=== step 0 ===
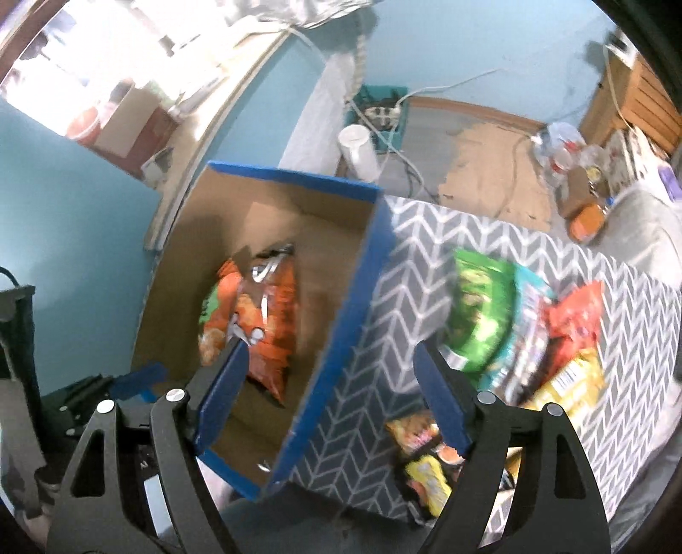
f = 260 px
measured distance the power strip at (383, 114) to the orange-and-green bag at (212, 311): 117 cm
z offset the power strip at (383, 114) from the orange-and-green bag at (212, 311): 76 cm
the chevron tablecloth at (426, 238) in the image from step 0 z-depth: 28 cm
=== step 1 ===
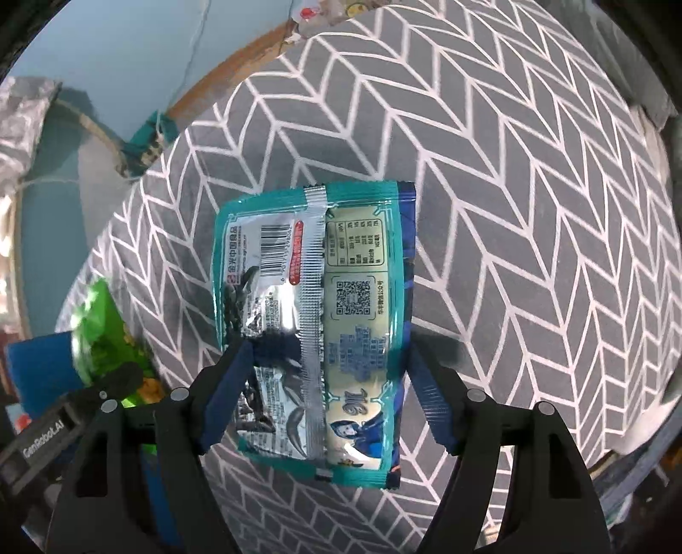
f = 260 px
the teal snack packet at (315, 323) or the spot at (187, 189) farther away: The spot at (187, 189)
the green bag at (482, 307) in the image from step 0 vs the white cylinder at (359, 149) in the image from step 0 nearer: The green bag
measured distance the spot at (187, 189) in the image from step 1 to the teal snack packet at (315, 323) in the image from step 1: 11 cm
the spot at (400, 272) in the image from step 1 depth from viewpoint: 11 cm
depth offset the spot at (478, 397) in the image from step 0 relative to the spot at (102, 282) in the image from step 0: -26 cm
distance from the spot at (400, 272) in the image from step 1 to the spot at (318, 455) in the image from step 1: 10 cm
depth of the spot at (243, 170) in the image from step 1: 13 cm
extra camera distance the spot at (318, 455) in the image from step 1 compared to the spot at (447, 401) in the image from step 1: 5 cm
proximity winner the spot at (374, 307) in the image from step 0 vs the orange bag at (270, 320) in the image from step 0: The orange bag at (270, 320) in the image from step 0
